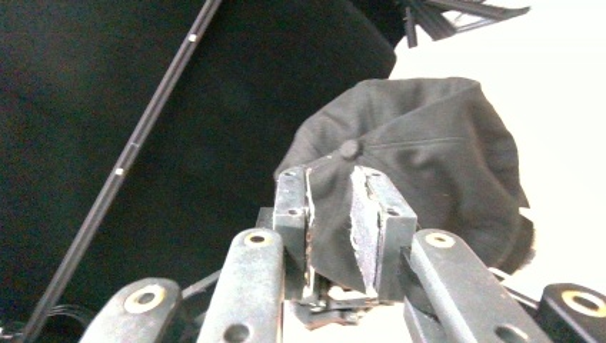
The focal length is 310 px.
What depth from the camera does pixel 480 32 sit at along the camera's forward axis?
0.523 meters

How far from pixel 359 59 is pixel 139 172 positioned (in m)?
0.985

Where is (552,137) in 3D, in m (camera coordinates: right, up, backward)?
(0.291, 0.039, -0.358)

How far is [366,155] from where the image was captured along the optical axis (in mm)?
253

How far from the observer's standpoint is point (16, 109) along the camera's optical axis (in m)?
0.919

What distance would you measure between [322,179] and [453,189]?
10.7cm

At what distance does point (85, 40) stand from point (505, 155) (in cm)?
115.4

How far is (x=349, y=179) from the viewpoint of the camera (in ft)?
0.866

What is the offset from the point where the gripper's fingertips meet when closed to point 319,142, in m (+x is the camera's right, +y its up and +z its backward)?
(0.008, 0.035, -0.196)

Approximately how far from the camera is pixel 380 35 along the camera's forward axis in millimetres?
1372

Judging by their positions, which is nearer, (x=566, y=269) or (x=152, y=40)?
(x=566, y=269)

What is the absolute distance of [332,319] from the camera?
1.121ft

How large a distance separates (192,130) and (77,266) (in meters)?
0.610

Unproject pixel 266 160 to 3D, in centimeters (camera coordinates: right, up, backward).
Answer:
(-14.5, 4.2, -126.0)

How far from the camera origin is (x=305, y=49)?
1238mm

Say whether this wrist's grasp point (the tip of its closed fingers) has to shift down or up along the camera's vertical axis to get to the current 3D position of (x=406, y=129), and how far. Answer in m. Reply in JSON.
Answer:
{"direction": "up", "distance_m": 0.040}

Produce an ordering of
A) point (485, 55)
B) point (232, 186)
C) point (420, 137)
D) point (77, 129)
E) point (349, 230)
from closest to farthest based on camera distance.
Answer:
point (420, 137), point (349, 230), point (485, 55), point (77, 129), point (232, 186)

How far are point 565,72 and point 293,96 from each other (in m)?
0.962

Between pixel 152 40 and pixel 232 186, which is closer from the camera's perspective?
pixel 152 40

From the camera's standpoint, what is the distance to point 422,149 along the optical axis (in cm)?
24.2

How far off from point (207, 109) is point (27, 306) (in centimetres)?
89.6

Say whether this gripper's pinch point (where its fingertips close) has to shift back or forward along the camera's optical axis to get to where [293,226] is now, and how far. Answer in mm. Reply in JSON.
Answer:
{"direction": "back", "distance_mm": 36}

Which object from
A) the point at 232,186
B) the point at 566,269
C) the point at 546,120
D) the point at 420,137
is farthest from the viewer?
the point at 232,186

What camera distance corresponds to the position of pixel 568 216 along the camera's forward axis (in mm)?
313

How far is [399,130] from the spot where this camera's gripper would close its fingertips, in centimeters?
15.9

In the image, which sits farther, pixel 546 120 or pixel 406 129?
pixel 546 120

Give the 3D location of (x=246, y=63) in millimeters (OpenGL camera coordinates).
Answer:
(-209, 402, -1158)
